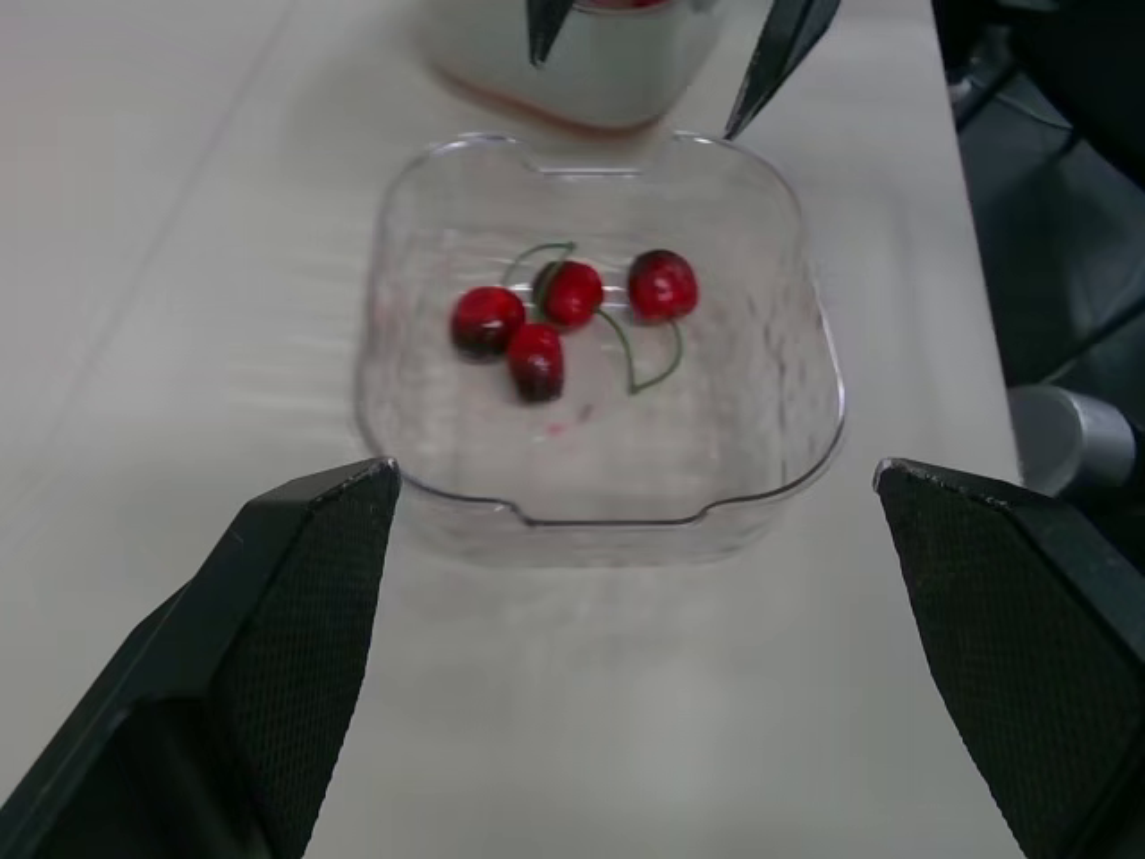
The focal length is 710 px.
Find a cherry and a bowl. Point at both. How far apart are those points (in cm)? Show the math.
Cherry: at (487, 317), depth ≈ 28.4 cm
Bowl: at (677, 473), depth ≈ 28.2 cm
Offset across the image ≈ 9.8 cm
Depth offset = 28.4 - 28.2 = 0.2 cm
Total distance = sqrt(offset across the image^2 + depth offset^2) = sqrt(9.8^2 + 0.2^2) = 9.8 cm
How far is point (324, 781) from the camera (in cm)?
7.3
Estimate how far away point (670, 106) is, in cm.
37.5
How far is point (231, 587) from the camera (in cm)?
6.4
